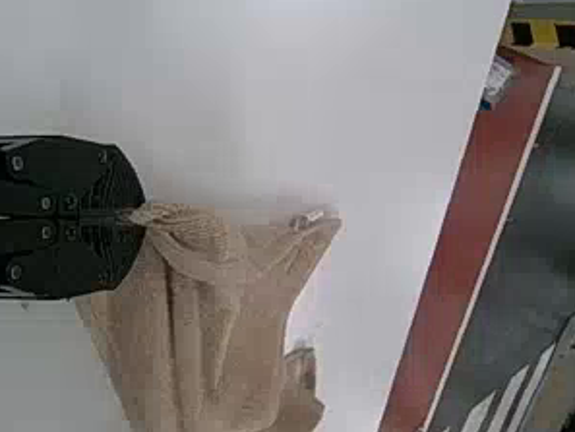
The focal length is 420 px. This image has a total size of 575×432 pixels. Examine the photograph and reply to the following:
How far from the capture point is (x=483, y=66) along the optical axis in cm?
47.8

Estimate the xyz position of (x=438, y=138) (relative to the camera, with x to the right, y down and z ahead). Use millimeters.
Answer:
(170, -87, 472)

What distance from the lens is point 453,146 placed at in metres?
0.497

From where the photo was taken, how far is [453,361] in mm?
3326

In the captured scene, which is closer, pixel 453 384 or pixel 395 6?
pixel 395 6

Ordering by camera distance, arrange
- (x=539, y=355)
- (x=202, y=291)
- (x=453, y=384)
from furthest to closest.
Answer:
(x=539, y=355) → (x=453, y=384) → (x=202, y=291)

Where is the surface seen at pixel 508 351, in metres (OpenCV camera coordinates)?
(2.250, 1.384, 4.257)

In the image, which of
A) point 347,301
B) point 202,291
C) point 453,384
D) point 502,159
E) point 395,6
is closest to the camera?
point 202,291

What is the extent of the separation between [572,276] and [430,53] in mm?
5627

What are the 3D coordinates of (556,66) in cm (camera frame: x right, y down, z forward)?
(167.1, -92.7, 259.4)

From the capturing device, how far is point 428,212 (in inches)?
20.33

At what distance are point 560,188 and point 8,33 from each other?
4.111 m

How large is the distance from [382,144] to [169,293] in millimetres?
246

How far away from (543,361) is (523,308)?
82.97 inches

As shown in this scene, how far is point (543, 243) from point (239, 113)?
416.3cm

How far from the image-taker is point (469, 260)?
9.133ft

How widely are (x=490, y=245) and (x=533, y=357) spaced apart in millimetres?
3070

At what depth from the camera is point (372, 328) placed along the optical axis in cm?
53.4

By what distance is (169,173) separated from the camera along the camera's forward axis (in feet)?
0.920

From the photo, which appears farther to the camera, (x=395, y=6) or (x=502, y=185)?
(x=502, y=185)

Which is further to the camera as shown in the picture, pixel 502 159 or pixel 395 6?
pixel 502 159

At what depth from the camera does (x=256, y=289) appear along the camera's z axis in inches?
14.05

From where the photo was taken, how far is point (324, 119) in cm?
35.2
